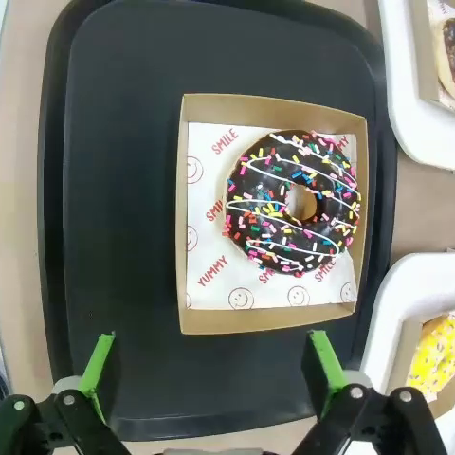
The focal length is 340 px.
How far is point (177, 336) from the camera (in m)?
0.24
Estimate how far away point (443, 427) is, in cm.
34.3
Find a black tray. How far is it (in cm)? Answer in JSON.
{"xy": [124, 59], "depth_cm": 20.6}
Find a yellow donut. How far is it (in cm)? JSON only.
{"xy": [442, 348], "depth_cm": 26.0}
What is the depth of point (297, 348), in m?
0.27
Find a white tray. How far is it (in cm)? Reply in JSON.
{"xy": [436, 136], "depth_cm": 24.7}
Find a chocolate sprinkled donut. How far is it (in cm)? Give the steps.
Location: (288, 245)
Edge pixels: (280, 272), (306, 132)
Apparent size = sqrt((306 - 280)^2 + (272 - 132)^2) = 142 px
Real size: about 8.9 cm
Depth = focal length * real size / apparent size = 340 * 8.9 / 142 = 21.3 cm
